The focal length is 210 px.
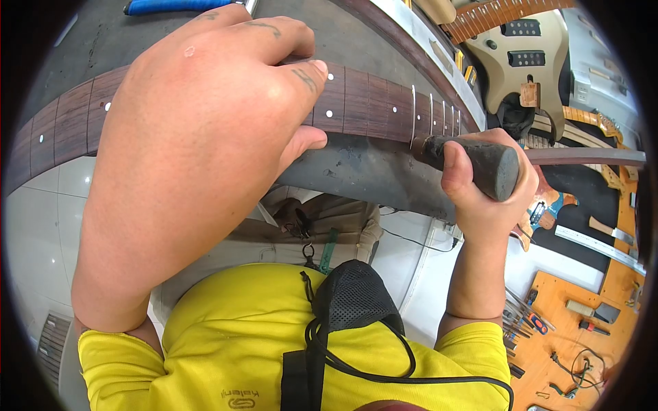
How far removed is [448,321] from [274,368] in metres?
0.30

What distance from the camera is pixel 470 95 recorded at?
0.856 ft

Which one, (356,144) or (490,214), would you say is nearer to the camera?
(490,214)

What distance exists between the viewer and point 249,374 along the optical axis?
132mm

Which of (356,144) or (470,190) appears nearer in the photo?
(470,190)

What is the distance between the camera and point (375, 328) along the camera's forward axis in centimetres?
25.0

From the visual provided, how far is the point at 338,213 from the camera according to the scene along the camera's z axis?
20.43 inches

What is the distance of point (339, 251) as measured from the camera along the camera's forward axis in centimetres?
47.2

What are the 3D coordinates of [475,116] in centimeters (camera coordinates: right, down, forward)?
(26.7, -18.3, 28.5)

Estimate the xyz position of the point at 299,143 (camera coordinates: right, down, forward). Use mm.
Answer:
(-17, -42, 117)

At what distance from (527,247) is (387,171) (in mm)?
654

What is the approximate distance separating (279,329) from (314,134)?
0.21 meters

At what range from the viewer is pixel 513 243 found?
529 mm

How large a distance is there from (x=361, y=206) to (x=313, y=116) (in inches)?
16.51

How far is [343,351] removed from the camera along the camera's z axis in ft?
0.63

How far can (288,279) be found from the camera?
312 mm

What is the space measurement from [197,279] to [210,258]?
0.144 feet

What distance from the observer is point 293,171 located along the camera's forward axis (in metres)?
0.16

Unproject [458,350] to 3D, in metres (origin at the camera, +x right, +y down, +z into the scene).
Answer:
(0.184, 0.191, 0.213)

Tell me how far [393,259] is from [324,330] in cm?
82.4
